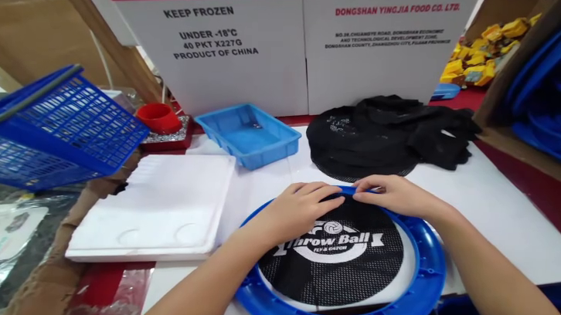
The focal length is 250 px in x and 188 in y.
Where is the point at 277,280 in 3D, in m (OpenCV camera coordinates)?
(-0.007, 0.219, 0.305)

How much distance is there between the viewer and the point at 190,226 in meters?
0.36

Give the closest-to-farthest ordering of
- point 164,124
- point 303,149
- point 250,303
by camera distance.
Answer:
point 250,303 → point 303,149 → point 164,124

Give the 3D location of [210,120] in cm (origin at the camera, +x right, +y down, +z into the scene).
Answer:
(-13.9, -9.6, 57.9)

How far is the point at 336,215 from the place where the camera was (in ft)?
1.25

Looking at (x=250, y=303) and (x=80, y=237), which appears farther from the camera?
(x=80, y=237)

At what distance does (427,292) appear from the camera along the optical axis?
0.25m

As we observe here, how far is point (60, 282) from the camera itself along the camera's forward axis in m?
0.33

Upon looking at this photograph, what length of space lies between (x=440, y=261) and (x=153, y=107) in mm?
649

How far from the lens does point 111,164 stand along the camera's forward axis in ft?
1.36

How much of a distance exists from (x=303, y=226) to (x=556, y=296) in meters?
0.70

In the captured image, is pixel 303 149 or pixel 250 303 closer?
pixel 250 303

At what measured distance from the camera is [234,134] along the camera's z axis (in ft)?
2.04

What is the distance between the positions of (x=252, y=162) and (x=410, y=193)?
0.29 metres

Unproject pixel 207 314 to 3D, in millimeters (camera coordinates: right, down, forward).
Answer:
(-82, 224, 245)

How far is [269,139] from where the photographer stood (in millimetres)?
563

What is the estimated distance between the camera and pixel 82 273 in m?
0.36

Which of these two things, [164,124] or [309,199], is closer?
[309,199]

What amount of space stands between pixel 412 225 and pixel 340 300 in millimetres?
176

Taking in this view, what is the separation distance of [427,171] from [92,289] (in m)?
0.59

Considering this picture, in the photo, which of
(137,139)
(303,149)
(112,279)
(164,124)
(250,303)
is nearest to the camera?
(250,303)

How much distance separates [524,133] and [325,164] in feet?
1.44

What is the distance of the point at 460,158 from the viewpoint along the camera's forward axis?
1.557 feet
